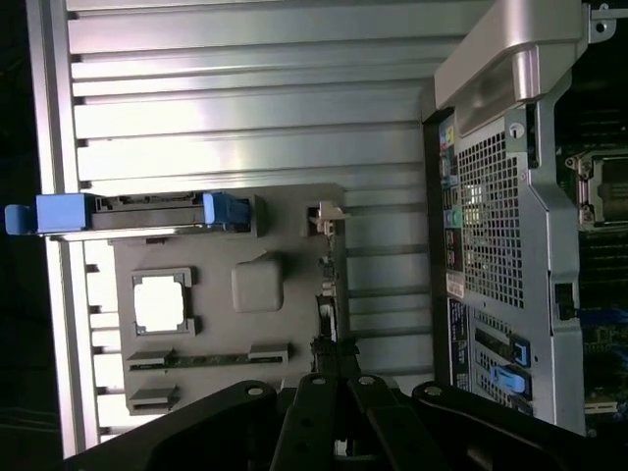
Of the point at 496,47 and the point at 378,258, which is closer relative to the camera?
the point at 496,47

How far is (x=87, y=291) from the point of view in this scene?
1.209 feet

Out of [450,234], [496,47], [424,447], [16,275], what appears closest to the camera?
[424,447]

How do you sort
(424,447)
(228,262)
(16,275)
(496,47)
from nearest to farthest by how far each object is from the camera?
(424,447)
(496,47)
(228,262)
(16,275)

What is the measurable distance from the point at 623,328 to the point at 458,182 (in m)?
0.219

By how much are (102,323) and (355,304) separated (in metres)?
0.245

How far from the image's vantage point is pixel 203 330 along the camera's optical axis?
1.191 feet

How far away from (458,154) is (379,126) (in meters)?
0.084

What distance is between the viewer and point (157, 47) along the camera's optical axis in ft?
1.186

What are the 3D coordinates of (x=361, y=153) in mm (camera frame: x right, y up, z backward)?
(46, 82, -364)

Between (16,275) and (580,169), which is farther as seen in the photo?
(16,275)

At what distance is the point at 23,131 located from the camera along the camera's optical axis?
1210 millimetres

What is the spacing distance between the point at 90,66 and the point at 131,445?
39.3 centimetres

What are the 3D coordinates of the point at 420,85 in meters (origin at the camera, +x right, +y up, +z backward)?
(0.101, 0.145, -0.361)

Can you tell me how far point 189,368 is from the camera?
1.115 ft

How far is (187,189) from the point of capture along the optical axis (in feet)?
1.201

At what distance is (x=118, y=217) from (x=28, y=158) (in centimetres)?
130.0

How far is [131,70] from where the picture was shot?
0.363m

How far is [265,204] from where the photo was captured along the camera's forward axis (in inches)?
14.24

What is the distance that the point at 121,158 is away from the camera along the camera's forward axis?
36.6 cm

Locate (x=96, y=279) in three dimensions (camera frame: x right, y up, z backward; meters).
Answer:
(-0.208, -0.037, -0.369)

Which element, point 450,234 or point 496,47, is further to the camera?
point 450,234

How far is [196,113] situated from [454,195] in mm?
247
